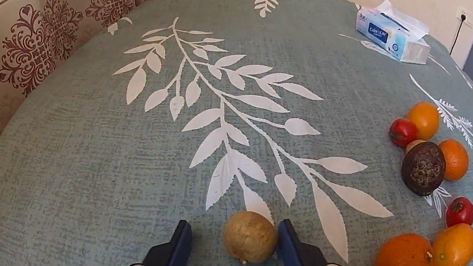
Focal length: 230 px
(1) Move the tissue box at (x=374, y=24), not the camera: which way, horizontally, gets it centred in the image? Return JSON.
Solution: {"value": "left"}
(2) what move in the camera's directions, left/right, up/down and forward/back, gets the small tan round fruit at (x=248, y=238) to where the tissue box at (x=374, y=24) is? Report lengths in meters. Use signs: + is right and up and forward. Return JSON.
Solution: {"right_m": 0.233, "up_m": 0.274, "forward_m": 0.188}
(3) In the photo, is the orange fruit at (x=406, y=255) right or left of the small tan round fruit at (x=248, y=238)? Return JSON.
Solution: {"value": "right"}
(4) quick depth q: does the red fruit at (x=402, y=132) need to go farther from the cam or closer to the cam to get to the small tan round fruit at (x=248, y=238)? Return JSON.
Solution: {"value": "closer"}
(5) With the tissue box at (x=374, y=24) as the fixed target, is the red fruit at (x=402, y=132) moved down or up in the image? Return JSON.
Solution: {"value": "up"}
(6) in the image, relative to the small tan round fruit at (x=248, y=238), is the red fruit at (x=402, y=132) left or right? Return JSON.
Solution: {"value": "right"}
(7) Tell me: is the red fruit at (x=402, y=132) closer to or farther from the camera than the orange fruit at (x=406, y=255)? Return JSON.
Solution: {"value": "farther"}
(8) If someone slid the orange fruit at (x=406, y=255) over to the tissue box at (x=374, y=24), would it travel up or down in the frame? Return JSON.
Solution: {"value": "up"}
